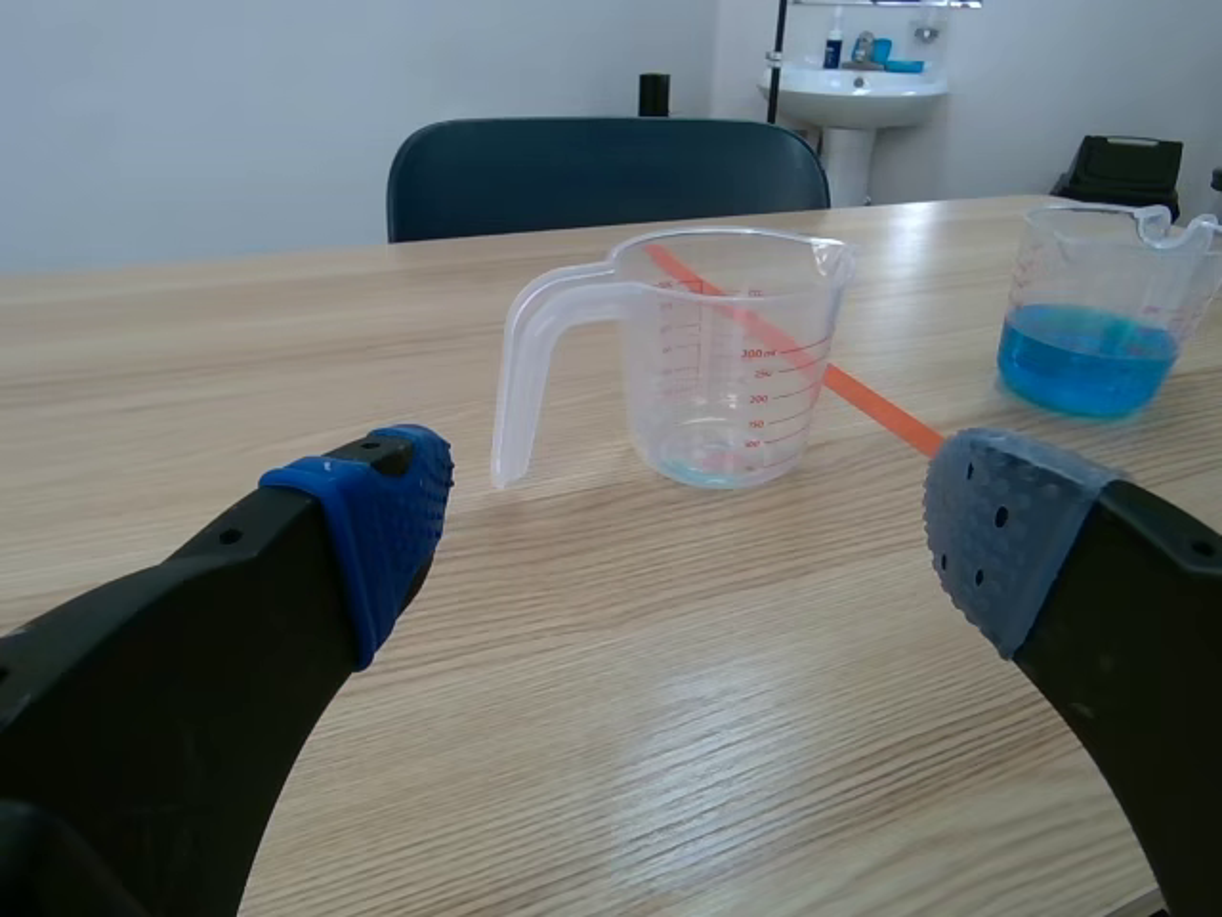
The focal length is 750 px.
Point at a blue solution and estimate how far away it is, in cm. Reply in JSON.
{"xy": [1075, 362], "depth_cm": 36.2}
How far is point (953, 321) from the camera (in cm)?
48.8
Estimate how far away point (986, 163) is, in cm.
237.0
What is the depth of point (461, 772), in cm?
19.7
